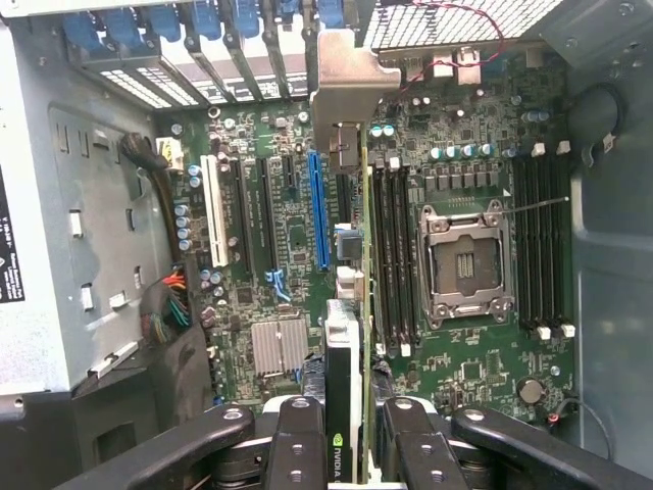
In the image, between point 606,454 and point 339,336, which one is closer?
point 339,336

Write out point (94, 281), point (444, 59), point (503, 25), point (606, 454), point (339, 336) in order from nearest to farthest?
point (339, 336) < point (94, 281) < point (503, 25) < point (444, 59) < point (606, 454)

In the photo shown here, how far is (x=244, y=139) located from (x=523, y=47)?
0.723ft

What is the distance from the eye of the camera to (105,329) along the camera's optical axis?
220 mm

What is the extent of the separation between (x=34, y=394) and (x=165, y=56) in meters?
0.179

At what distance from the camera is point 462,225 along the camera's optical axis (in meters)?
0.324

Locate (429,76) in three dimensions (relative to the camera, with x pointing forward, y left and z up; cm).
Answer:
(29.6, -7.7, 12.9)

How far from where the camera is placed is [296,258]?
32.6 cm

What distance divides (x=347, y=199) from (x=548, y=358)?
22.0cm

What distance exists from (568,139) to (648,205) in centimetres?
8.9

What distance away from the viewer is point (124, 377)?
0.675 ft

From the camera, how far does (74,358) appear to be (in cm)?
19.1

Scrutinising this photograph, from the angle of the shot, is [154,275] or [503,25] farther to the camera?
[154,275]

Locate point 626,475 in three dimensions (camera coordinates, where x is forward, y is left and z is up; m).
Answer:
(0.076, -0.058, -0.043)

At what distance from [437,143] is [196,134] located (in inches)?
7.53

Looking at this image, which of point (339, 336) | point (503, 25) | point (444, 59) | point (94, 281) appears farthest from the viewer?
point (444, 59)

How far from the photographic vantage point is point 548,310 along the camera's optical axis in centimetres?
33.3

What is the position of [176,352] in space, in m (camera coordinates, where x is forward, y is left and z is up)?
(0.252, 0.094, -0.065)

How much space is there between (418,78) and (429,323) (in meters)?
0.193

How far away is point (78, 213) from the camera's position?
0.203 m

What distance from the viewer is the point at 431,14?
23.3 centimetres

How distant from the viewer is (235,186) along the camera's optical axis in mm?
317

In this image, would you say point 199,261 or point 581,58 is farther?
point 199,261
